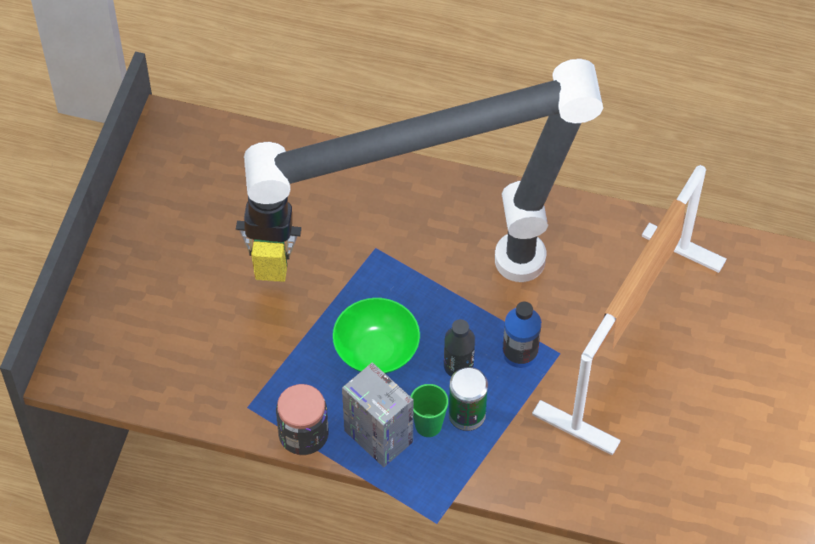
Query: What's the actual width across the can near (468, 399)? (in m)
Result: 0.06
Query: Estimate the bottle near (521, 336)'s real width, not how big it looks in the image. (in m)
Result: 0.06
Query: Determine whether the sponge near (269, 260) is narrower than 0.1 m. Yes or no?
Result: yes
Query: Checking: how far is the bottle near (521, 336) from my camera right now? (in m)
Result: 3.62
